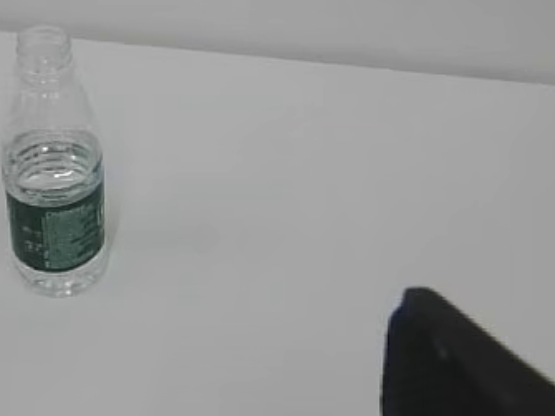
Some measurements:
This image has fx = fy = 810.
Which one is closer to the lens, the bottle at column 55, row 163 or the surface at column 360, row 50, in this image?
bottle at column 55, row 163
Depth reading at the surface at column 431, row 217 in cm?
60.2
Camera-to-surface at column 111, row 247 range in cm?
54.6
If you measured from the camera, how much farther would the surface at column 96, row 143 be than the surface at column 547, row 408 in cm?
37.9
The bottle at column 55, row 163 to the surface at column 360, row 50, how far in cm?
39.5
Can you see whether the surface at column 126, row 149 or the surface at column 429, row 413 is farther from the camera?
surface at column 126, row 149
Please estimate how far the surface at column 429, row 413 lies from the surface at column 111, row 247. (in cm)
45.8
